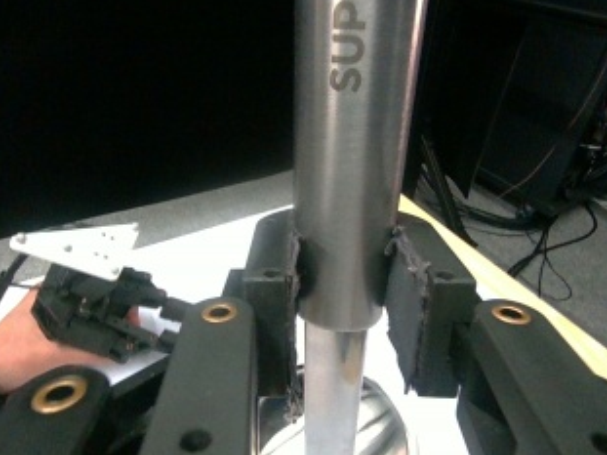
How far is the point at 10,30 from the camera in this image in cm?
93.1

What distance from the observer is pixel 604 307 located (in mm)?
1299

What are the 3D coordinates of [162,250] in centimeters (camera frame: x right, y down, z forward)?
(-17.5, 2.9, 52.2)

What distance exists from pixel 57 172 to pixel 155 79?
382 mm

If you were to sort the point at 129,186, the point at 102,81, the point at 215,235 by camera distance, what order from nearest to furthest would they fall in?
the point at 215,235 → the point at 102,81 → the point at 129,186

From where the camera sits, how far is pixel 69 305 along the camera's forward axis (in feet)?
1.02

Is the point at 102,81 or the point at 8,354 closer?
the point at 8,354

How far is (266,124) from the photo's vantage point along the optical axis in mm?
1403

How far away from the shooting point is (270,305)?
77 mm

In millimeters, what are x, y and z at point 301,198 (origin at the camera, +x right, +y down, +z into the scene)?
(-1, -6, 94)

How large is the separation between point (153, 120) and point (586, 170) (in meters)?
1.54

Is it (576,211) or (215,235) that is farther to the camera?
(576,211)

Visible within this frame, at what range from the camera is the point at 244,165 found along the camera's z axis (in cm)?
145.5

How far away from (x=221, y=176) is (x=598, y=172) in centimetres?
141.8

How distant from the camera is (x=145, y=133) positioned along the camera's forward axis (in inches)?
48.20

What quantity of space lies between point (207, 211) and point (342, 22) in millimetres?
1424

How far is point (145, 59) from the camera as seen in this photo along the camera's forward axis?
1101 millimetres
